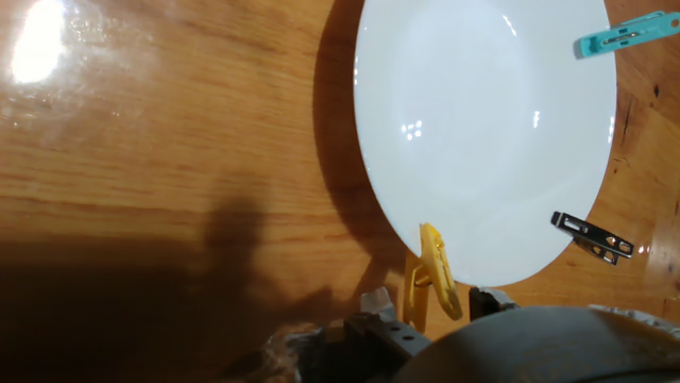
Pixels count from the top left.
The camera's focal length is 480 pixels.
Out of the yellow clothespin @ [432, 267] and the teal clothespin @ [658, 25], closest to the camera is the yellow clothespin.
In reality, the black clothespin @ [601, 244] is 16 mm wide.
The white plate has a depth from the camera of 283 mm.
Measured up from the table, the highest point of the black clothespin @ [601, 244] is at 58 mm.
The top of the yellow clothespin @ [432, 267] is 62 mm above the table.
